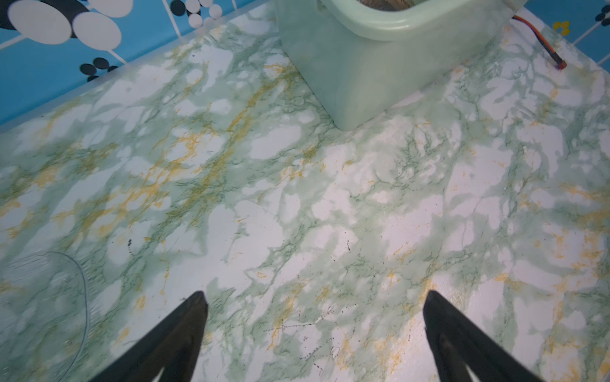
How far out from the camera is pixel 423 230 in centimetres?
30.3

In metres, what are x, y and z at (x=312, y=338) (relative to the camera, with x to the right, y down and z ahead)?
(0.010, 0.161, 0.272)

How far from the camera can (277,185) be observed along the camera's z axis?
31.8cm

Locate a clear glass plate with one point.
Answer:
(40, 314)

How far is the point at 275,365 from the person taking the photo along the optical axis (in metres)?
0.27

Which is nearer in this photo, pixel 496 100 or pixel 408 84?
pixel 408 84

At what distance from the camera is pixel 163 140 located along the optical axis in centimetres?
33.6

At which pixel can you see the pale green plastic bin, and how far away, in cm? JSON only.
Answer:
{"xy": [360, 58], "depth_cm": 19.7}

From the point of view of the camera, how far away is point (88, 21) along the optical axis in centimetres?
32.6

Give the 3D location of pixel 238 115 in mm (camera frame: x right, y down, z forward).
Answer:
(-105, -113, 346)

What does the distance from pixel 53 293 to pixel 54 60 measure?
31.0 centimetres

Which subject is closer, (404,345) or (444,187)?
(404,345)

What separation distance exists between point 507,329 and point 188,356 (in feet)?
1.17

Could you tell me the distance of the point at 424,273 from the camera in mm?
290

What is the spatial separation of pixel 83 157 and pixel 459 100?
1.926 ft

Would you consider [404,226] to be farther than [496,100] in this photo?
No

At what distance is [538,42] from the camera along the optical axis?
14.96 inches

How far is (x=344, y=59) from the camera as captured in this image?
0.684 feet

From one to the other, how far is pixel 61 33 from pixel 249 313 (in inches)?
17.85
